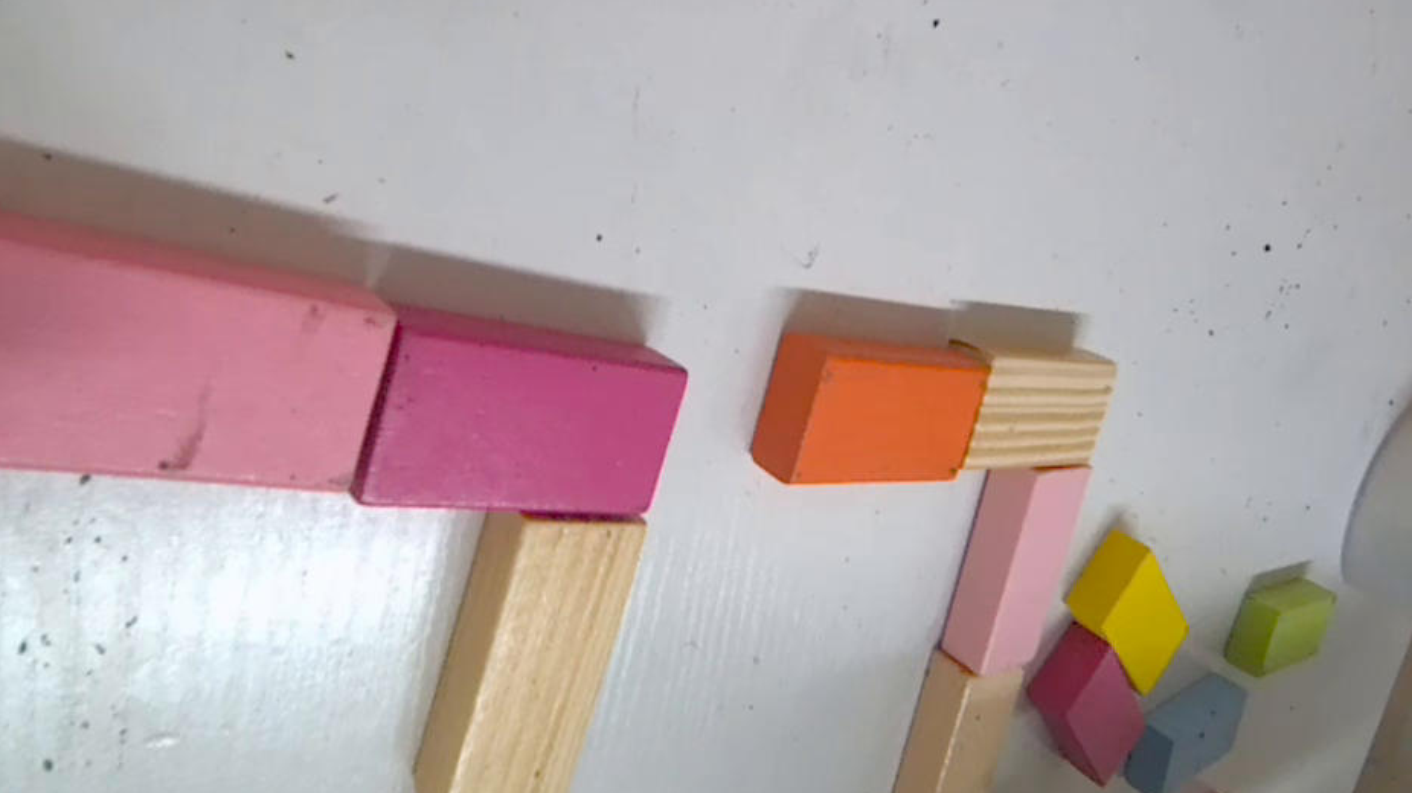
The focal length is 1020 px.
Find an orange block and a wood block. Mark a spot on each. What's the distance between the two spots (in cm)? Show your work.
Orange block: at (874, 409), depth ≈ 23.1 cm
Wood block: at (549, 587), depth ≈ 19.1 cm
Offset in the image plane ≈ 7.4 cm
Depth offset = 23.1 - 19.1 = 4.0 cm
Total distance = √(offset in the image plane² + depth offset²) = √(7.4² + 4.0²) = 8.4 cm
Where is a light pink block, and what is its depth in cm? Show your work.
Pixel: (1026, 517)
Opposite edges: (984, 672), (1042, 470)
Apparent span = √((1042 - 984)² + (672 - 470)²) = 210 px
Real span ≈ 5.8 cm
Depth = focal length × real span / apparent span = 1020 × 5.8 / 210 = 28.2 cm
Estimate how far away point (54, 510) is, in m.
0.150
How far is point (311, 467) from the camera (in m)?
0.154
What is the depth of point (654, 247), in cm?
20.0
